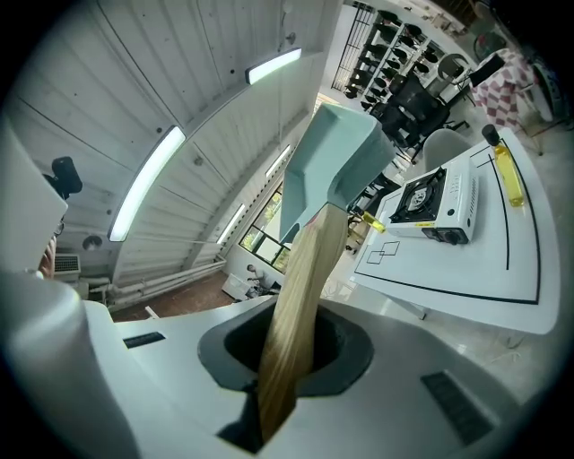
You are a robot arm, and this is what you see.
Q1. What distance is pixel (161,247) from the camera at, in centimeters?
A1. ~189.9 cm

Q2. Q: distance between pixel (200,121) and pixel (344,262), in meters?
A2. ~3.073 m

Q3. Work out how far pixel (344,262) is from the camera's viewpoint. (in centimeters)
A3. ~243.8 cm

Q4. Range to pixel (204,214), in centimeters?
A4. ~266.6 cm

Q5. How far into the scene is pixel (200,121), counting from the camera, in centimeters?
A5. ~115.2 cm

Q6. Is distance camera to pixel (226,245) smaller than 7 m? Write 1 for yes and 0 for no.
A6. 1

